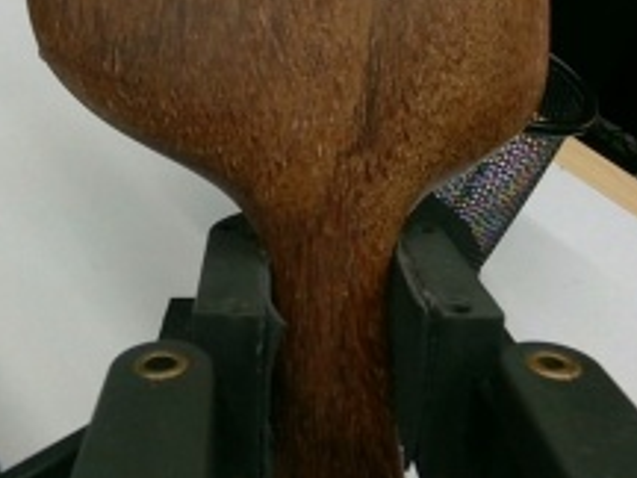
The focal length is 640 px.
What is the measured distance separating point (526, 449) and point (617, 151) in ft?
6.45

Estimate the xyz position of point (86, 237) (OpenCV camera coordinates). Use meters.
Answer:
(-0.094, -0.001, 0.254)

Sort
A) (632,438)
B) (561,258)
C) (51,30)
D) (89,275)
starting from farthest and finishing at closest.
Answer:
(561,258) > (89,275) > (51,30) > (632,438)

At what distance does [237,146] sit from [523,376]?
0.04m

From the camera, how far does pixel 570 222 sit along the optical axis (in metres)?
0.38

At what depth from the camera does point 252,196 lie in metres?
0.09

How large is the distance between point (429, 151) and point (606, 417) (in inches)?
1.60

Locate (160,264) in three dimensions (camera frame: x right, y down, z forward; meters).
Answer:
(-0.064, 0.010, 0.257)

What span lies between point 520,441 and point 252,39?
58mm

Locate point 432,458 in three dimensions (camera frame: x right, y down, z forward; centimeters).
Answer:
(1.3, 2.6, 7.7)

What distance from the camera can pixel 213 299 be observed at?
7.5 cm

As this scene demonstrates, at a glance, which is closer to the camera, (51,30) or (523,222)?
(51,30)

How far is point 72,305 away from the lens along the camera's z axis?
22.8cm

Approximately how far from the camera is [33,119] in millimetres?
296

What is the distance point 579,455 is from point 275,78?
0.06 metres

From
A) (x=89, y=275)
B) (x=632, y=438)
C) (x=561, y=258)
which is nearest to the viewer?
(x=632, y=438)

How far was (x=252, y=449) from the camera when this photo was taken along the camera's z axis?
0.07 m

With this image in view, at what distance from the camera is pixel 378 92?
0.286ft

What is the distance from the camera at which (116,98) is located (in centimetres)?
8.4

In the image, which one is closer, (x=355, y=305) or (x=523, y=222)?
(x=355, y=305)

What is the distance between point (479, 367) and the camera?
74 millimetres

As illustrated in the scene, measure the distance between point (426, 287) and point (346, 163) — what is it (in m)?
0.02
